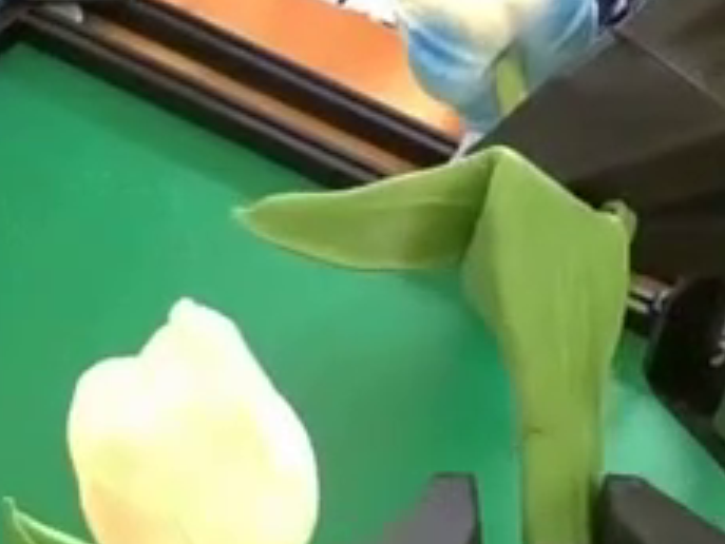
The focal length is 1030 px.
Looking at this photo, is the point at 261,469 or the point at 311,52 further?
the point at 311,52

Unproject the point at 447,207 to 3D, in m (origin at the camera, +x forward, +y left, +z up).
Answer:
(0.126, -0.011, 0.008)

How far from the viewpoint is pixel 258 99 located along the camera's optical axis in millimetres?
687

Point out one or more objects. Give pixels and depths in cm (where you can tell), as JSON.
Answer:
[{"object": "green stem", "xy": [565, 476], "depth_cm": 10.2}, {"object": "white bloom", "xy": [194, 457]}]

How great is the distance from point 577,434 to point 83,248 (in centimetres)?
50.9

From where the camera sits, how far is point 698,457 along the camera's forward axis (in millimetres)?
577

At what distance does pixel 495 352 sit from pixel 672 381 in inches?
14.21

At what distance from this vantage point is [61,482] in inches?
18.96

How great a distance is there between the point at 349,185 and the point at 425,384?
0.152 m

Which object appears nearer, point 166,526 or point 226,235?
point 166,526

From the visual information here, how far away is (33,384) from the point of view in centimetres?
51.5

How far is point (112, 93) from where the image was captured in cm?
67.2

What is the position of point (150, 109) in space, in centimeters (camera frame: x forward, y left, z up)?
(67.0, 13.4, 10.3)

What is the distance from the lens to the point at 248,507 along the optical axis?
14.7cm

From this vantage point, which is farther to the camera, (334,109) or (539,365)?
(334,109)

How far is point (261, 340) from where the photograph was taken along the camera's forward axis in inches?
22.29

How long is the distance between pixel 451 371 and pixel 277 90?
0.237 m

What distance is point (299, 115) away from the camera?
688mm
